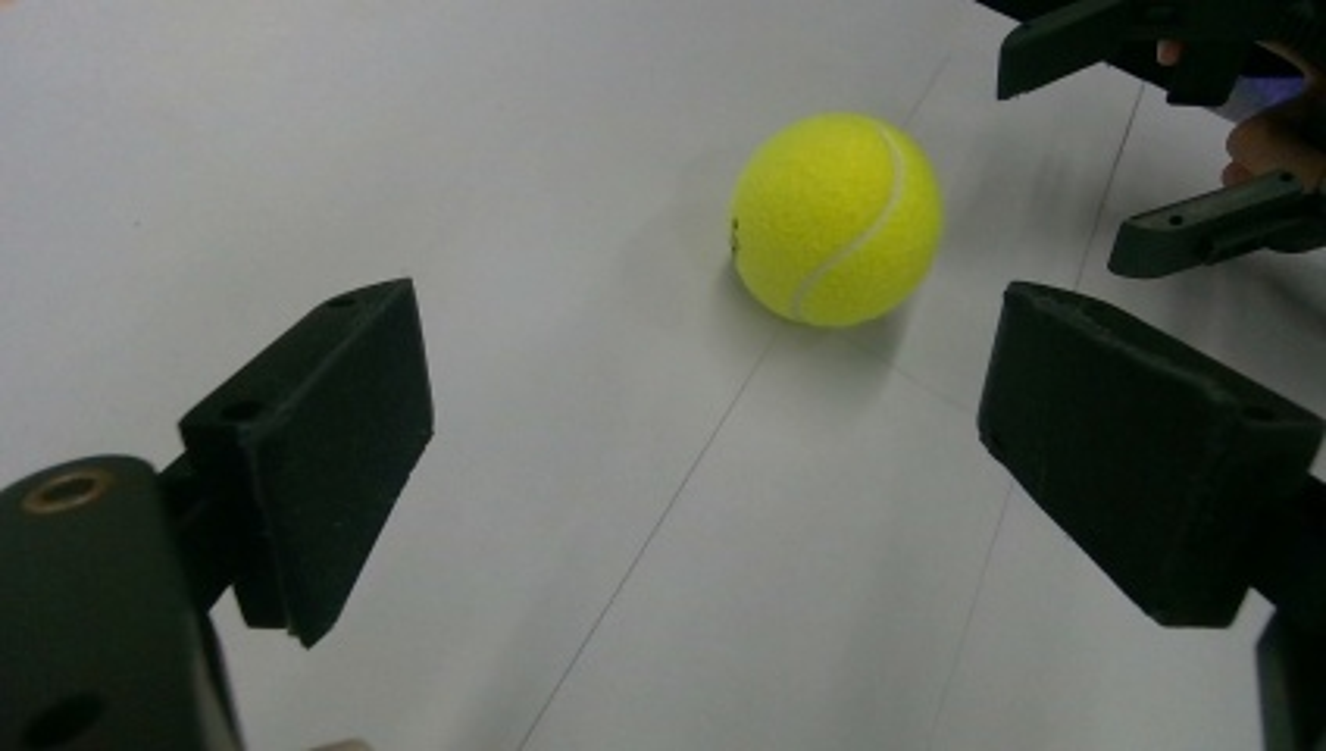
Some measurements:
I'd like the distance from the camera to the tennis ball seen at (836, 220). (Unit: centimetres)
~18.9 cm
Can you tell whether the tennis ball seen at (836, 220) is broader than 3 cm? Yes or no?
yes
